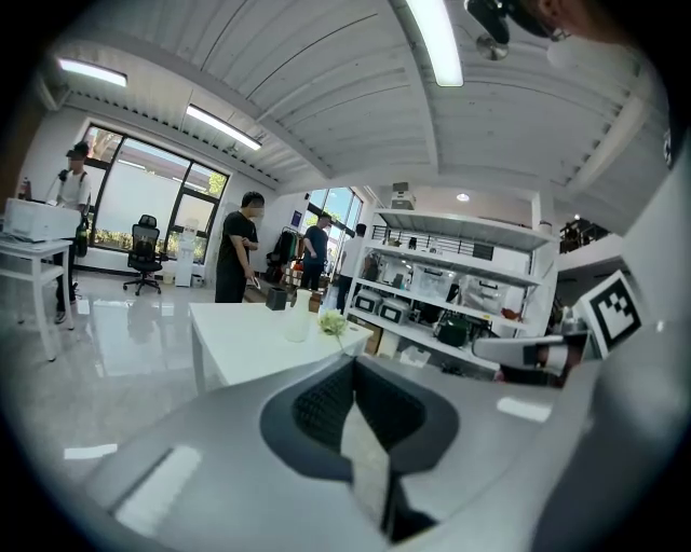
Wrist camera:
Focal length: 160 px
Can you see the flowers? (yes/no)
Yes.

Do you have the vase in sight? (yes/no)
Yes.

